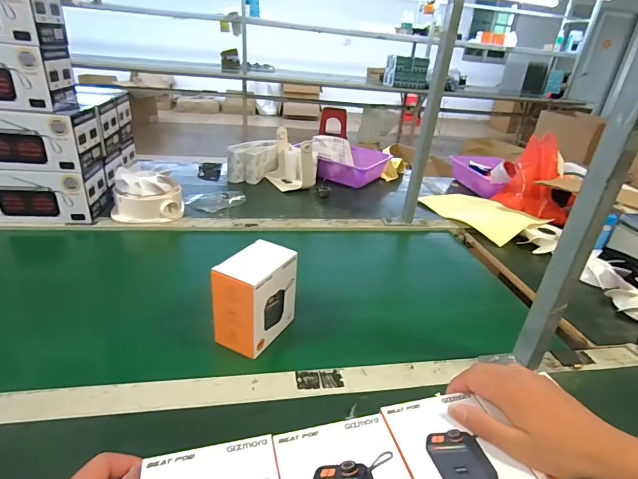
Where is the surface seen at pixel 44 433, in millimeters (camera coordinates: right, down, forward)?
(-262, 185, 372)

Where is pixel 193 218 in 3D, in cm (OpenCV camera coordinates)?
(-25.5, -4.4, 78.6)

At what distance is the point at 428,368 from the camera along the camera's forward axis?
1.559ft

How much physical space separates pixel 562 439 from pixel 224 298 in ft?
1.176

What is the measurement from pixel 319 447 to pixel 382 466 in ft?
0.171

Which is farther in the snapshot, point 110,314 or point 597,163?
point 110,314

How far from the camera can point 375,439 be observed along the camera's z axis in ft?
1.036

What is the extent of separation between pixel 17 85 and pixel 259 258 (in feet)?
1.705

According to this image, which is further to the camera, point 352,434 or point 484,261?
point 484,261

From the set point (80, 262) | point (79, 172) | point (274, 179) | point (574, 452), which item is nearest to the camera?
point (574, 452)

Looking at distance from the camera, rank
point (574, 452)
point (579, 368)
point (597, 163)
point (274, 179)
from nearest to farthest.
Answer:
point (574, 452) < point (597, 163) < point (579, 368) < point (274, 179)

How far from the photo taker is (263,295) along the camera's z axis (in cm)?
45.7

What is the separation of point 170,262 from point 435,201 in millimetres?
690

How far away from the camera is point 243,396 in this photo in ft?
1.379

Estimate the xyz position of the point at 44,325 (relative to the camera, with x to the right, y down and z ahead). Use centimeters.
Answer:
(-54.1, 16.9, 76.7)

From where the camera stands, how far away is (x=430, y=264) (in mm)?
798

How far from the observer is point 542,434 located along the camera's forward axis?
29.5cm

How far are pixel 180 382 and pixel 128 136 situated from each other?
70.1cm

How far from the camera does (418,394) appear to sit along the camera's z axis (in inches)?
17.18

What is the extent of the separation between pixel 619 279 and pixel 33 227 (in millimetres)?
1085

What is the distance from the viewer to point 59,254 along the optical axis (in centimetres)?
76.1

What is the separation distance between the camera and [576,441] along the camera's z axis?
0.932 feet
